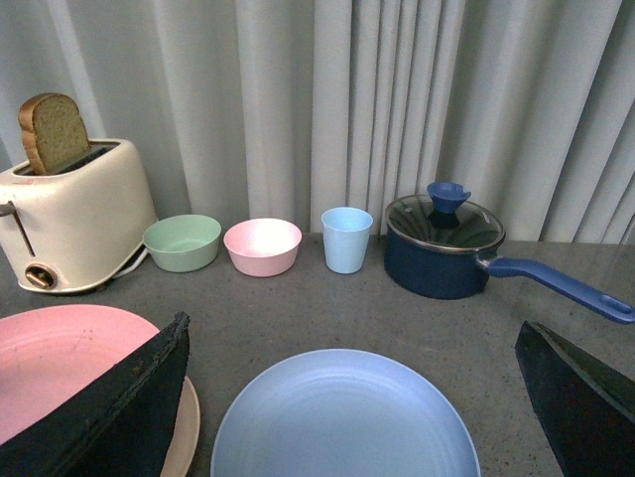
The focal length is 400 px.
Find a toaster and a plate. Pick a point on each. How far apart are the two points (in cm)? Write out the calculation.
Toaster: pixel (73, 224), depth ≈ 48.8 cm
Plate: pixel (331, 412), depth ≈ 38.7 cm
Difference across the image ≈ 37.0 cm
Depth difference = 48.8 − 38.7 = 10.1 cm
Total distance = √(difference across the image² + depth difference²) = √(37.0² + 10.1²) = 38.4 cm
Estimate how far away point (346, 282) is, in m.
0.579
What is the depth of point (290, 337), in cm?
48.3
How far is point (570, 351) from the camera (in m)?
0.084
